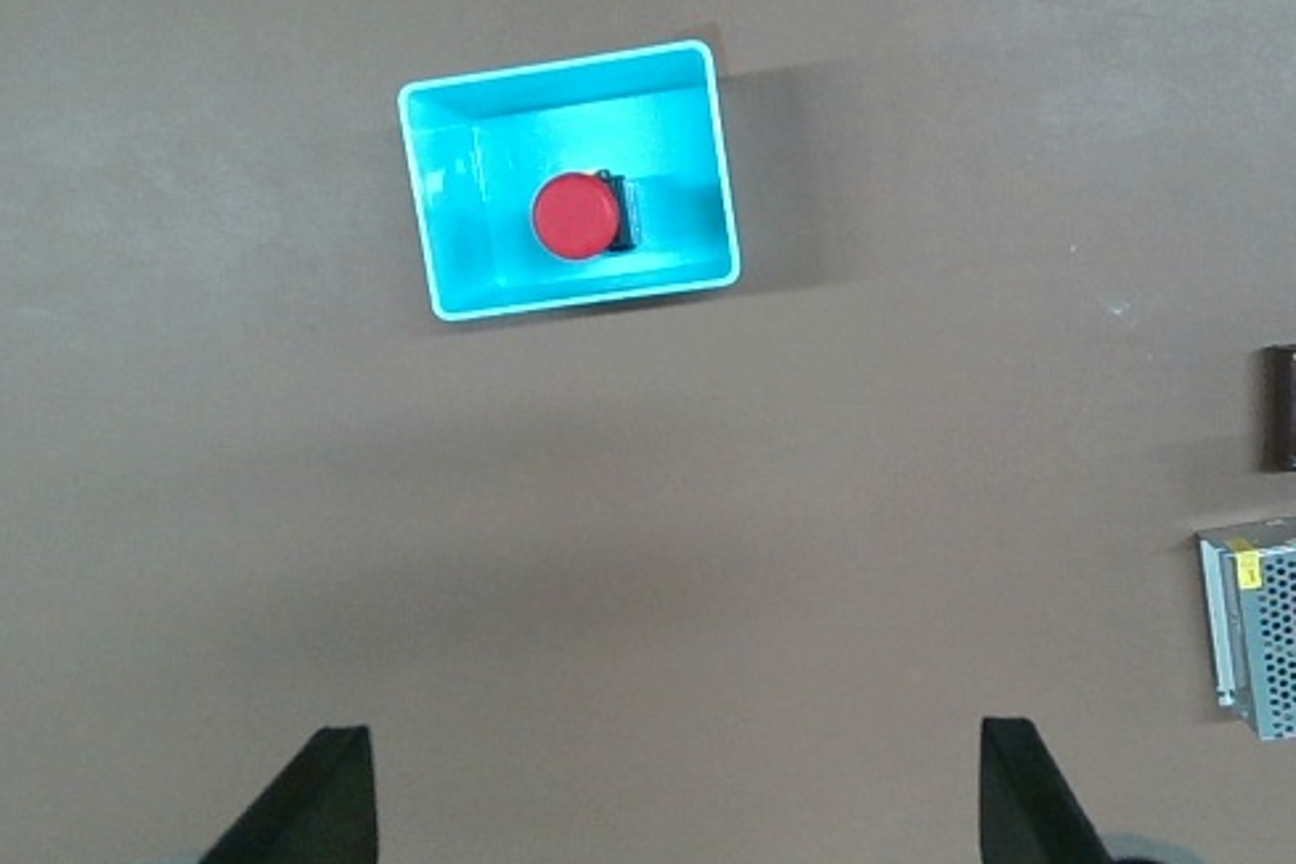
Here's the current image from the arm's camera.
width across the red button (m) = 0.038
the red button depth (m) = 0.454
